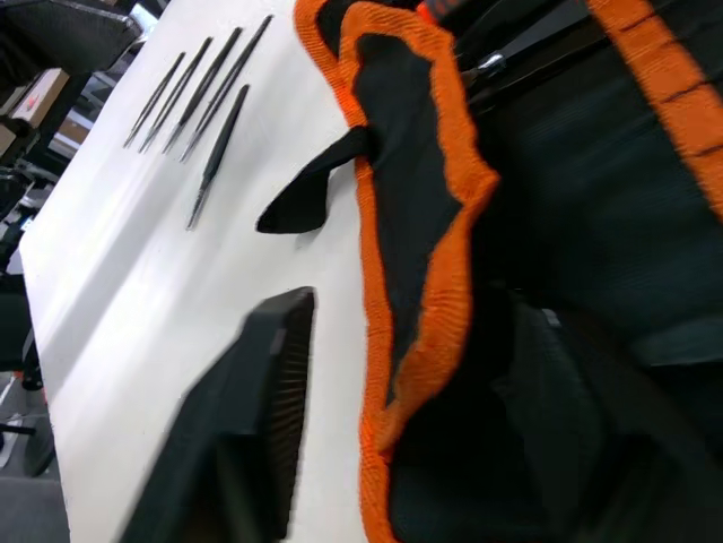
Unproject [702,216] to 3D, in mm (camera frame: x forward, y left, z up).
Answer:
(85, -66, 9)

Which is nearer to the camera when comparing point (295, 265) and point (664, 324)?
point (664, 324)

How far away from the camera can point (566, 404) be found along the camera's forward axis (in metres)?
0.07

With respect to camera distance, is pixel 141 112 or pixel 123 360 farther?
pixel 141 112

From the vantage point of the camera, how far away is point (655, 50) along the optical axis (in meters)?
0.10

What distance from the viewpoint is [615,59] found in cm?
10.7

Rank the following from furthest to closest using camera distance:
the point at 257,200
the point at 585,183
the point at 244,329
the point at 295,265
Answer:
1. the point at 257,200
2. the point at 295,265
3. the point at 585,183
4. the point at 244,329

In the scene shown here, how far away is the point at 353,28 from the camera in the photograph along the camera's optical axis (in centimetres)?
15.6

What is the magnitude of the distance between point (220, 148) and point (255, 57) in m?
0.08

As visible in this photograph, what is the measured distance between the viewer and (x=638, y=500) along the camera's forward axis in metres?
0.06

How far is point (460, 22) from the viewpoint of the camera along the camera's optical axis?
0.14 metres

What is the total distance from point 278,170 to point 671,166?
0.582 ft

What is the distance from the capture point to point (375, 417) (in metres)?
0.11

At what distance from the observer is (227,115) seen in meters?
0.30

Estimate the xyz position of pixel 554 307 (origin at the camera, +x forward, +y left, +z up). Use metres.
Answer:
(0.082, -0.035, -0.008)

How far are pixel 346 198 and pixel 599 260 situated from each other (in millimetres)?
117

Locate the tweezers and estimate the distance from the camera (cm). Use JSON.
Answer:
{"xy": [205, 95], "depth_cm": 35.0}

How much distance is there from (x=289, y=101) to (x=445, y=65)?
15.6 cm
